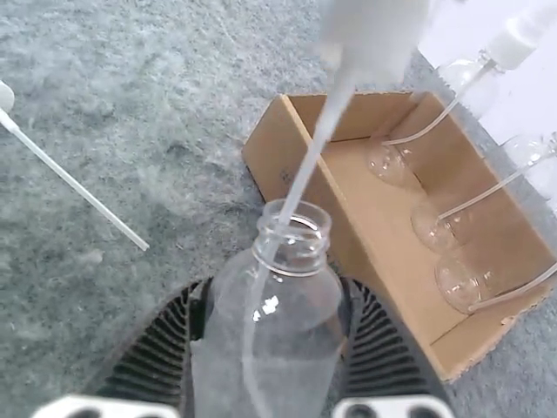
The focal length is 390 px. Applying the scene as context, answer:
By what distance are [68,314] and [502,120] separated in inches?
17.58

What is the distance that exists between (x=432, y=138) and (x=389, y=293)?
0.17 m

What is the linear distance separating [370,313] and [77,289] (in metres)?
0.13

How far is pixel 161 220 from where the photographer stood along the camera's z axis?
0.664 ft

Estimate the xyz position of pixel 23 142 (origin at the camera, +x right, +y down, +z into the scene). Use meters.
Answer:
(-0.128, -0.033, 0.190)

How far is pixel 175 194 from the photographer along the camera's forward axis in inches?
8.41

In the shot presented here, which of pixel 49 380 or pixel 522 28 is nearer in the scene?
pixel 49 380

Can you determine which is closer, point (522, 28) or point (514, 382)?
point (522, 28)

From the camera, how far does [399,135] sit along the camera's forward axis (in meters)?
0.32

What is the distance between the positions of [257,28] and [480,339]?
0.28m

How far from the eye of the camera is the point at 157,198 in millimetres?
208

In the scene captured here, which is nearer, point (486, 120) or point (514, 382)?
point (514, 382)

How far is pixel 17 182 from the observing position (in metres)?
0.18

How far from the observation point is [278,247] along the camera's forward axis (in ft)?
0.37

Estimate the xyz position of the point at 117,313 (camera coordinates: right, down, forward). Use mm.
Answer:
(-74, 45, 171)

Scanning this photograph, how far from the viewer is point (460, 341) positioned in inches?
8.54

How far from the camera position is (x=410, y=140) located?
1.014 ft
